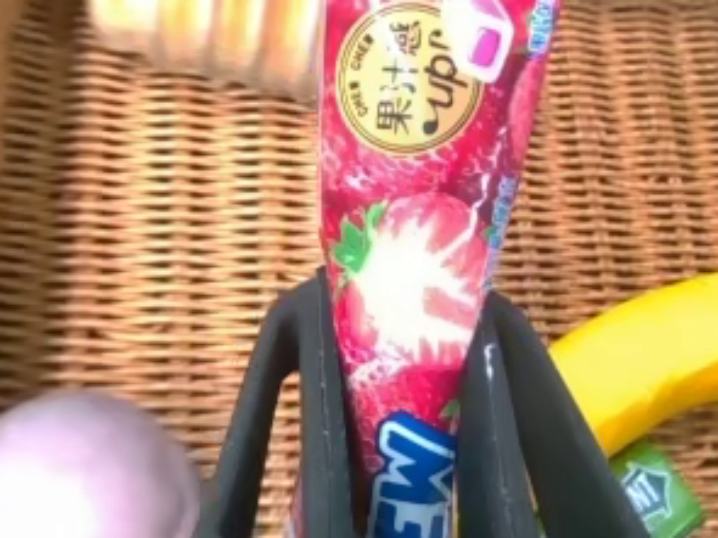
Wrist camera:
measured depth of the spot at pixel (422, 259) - 10.3 cm
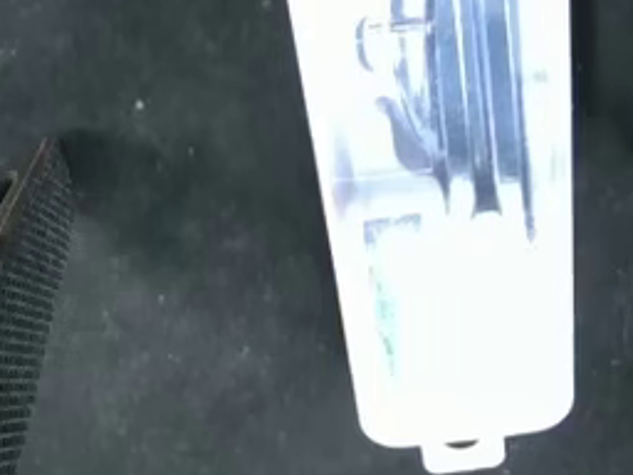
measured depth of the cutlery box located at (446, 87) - 10.2 cm
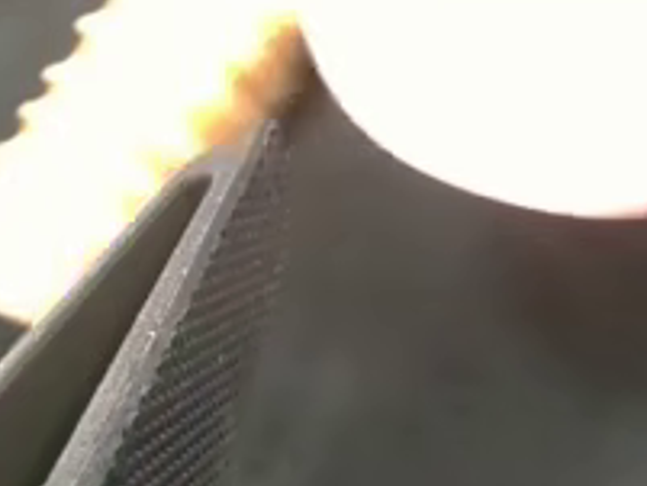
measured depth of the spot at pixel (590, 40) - 25.4 cm
